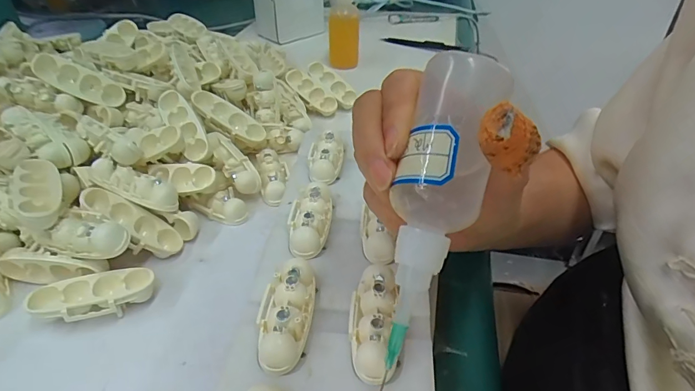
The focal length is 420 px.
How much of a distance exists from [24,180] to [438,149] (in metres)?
0.25

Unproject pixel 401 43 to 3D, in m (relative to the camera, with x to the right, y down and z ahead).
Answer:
(0.078, -0.219, 0.610)

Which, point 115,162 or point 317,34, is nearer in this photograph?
point 115,162

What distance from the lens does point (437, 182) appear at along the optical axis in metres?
0.16

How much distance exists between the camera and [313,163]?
0.32 m

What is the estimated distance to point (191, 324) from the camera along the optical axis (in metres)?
0.24

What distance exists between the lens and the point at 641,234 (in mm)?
244

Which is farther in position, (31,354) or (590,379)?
(590,379)

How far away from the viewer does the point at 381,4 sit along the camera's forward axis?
2.395 feet

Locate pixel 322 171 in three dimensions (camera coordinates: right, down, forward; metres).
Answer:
(-0.018, -0.018, 0.314)

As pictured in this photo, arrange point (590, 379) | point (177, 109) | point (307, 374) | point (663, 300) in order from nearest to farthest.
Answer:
point (307, 374)
point (663, 300)
point (590, 379)
point (177, 109)

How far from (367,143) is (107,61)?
287 mm

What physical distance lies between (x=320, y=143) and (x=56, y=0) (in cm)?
68.6

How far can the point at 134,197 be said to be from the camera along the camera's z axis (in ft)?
0.90

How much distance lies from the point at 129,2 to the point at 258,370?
2.637ft

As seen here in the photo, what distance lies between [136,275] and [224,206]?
78 millimetres

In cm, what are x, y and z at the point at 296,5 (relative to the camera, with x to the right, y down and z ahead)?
(-7.2, -26.7, 59.8)

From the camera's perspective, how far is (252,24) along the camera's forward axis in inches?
26.52

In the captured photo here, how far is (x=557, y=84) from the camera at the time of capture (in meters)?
1.55

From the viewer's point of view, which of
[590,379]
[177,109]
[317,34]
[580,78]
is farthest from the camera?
[580,78]

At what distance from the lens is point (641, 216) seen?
24.6 centimetres

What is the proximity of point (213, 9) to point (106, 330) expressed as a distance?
0.79 m

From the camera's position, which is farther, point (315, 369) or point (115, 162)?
point (115, 162)
